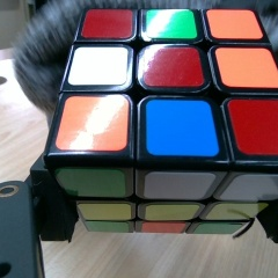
- Report the depth value at the spot at x=242, y=117. Round it. Use a full sentence.
- From where the picture was taken, the spot at x=242, y=117 is about 7 centimetres away.
- camera to the spot at x=110, y=174 distance pls
Round it. Use a full sentence.
- The z-distance from the camera to the spot at x=110, y=174 is 7 centimetres.
- Is the spot at x=235, y=161 farther from the camera than the spot at x=7, y=22? Write 1 for yes and 0 for no.
- 0
- closer one? the spot at x=58, y=144 / the spot at x=161, y=36
Use a full sentence.
- Between the spot at x=161, y=36 and the spot at x=58, y=144, the nearer to the camera turns out to be the spot at x=58, y=144.
- Tell me how far into the scene the cube at x=178, y=116 sits, measured from the camera. Round it. Use a full sentence.
- From the lens, the cube at x=178, y=116 is about 7 centimetres away.
- Range to the spot at x=117, y=89? Round it. Use a full sentence.
- As far as I can tell, the spot at x=117, y=89 is 7 centimetres from the camera.
